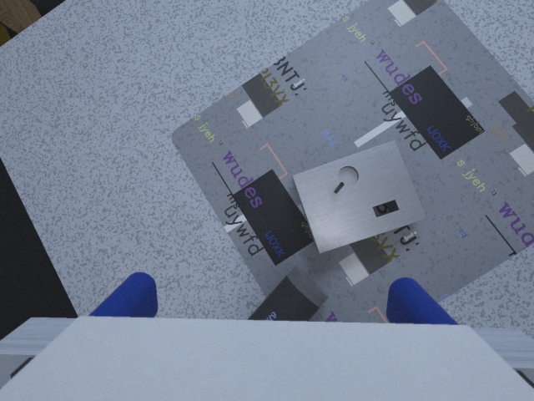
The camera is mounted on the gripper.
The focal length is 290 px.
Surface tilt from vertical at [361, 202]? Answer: approx. 90°
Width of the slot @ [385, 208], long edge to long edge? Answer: approx. 1.3 centimeters
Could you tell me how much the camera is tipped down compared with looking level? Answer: approx. 80°
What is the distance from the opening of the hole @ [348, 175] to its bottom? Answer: approx. 0.7 centimeters
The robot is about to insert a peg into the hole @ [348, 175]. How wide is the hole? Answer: approx. 2.4 centimeters
